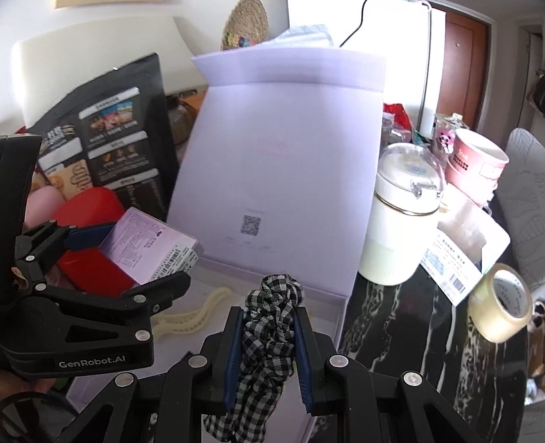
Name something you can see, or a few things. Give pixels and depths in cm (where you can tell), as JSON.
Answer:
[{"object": "black-and-white checked scrunchie", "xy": [268, 336], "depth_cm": 10.4}, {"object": "tape roll", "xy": [501, 303]}]

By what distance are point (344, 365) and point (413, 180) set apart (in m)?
0.184

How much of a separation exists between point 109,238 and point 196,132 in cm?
17.1

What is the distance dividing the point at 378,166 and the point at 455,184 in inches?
5.54

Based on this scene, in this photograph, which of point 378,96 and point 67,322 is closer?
point 67,322

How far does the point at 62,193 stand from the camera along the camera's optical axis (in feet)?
0.788

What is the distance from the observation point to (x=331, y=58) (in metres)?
0.209

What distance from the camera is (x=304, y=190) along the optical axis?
0.237 metres

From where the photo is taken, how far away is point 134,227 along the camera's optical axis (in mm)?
184

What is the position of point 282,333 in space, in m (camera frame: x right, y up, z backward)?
(0.004, -0.050, -0.103)

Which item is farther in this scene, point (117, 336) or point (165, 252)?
point (165, 252)

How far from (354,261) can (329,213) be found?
5.1 centimetres

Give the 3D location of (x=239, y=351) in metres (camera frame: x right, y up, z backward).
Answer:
(-0.014, -0.055, -0.093)

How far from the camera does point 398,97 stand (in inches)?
25.38

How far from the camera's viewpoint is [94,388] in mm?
167

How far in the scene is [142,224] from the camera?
184mm

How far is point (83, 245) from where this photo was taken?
0.528 feet

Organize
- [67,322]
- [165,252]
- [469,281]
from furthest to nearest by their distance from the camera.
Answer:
[469,281]
[165,252]
[67,322]
